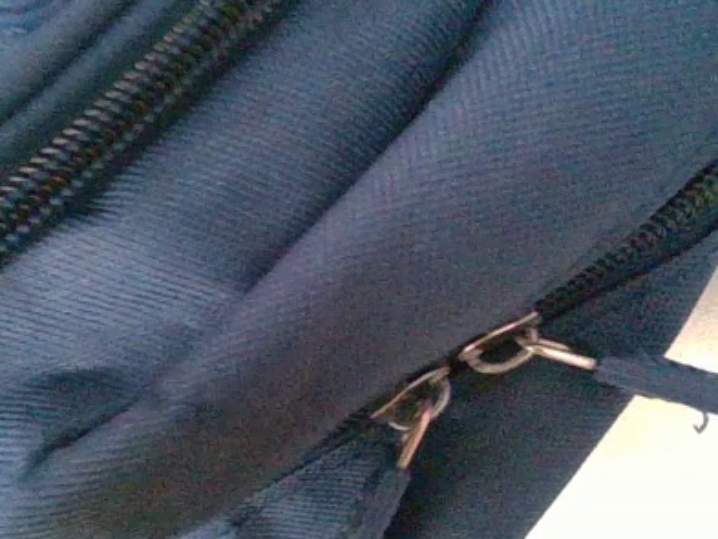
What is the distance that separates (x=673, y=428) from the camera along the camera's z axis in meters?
0.203

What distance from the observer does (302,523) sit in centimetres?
10.9

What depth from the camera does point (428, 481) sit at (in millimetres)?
115

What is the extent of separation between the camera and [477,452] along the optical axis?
0.117 metres

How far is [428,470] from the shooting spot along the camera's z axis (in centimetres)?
11.5

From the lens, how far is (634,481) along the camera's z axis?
0.205 metres

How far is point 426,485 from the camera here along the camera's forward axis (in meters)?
0.115

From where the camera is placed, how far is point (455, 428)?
0.115m

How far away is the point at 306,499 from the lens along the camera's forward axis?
10.9 cm
